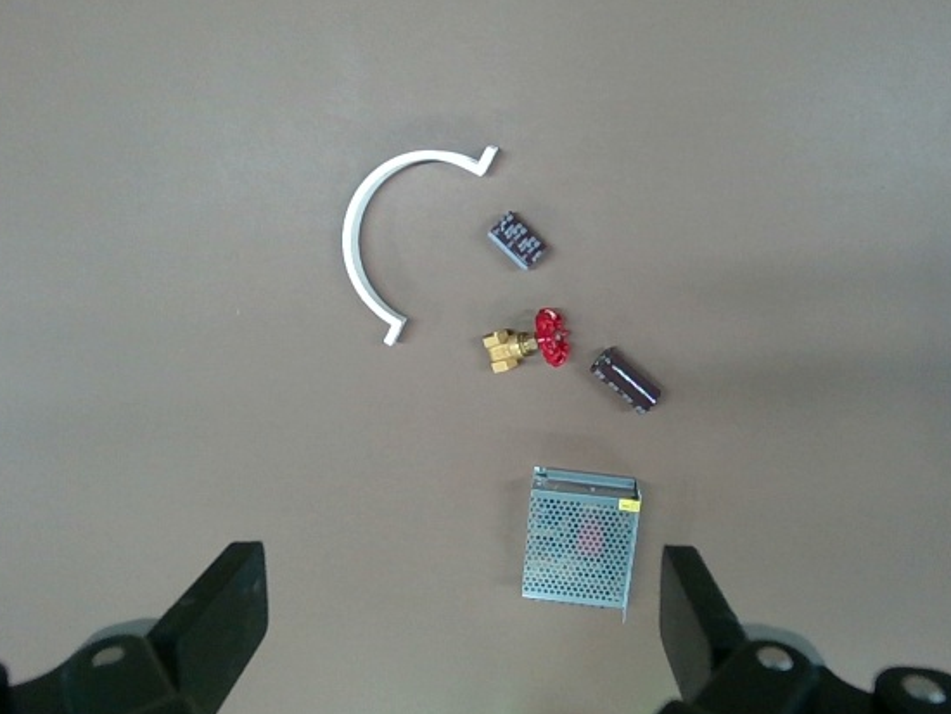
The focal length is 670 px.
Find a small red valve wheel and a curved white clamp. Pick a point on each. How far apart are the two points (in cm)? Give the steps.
Small red valve wheel: at (552, 334), depth ≈ 57.5 cm
Curved white clamp: at (351, 227), depth ≈ 59.6 cm
Difference across the image ≈ 20.1 cm
Depth difference = 59.6 − 57.5 = 2.1 cm
Straight-line distance = √(difference across the image² + depth difference²) = √(20.1² + 2.1²) = 20.2 cm
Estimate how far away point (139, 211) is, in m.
0.632
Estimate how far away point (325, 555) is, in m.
0.679
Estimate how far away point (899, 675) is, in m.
0.099
